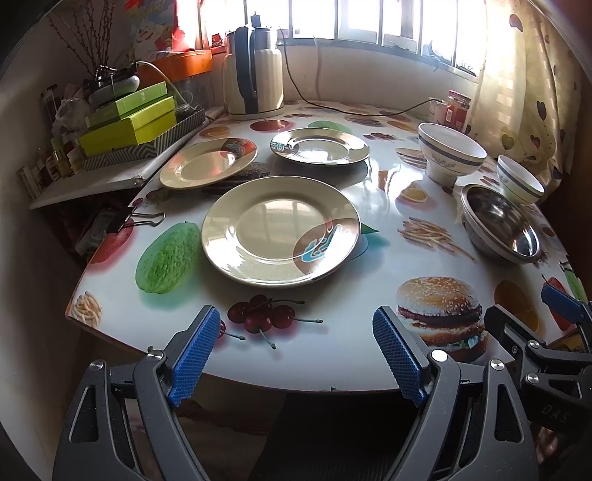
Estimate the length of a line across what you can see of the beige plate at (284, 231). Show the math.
Actual size ≈ 14.5 cm
Opposite edges: (202, 231), (360, 231)
Apparent size = 360 - 202 = 158 px
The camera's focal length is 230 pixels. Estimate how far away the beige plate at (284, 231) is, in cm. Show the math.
Distance from the camera = focal length × actual size / apparent size = 230 × 14.5 / 158 = 21.1 cm
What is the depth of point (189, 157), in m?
0.321
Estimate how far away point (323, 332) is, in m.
0.151
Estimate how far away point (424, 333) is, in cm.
14.3
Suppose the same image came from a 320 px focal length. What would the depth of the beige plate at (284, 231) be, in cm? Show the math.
Distance from the camera = focal length × actual size / apparent size = 320 × 14.5 / 158 = 29.4 cm
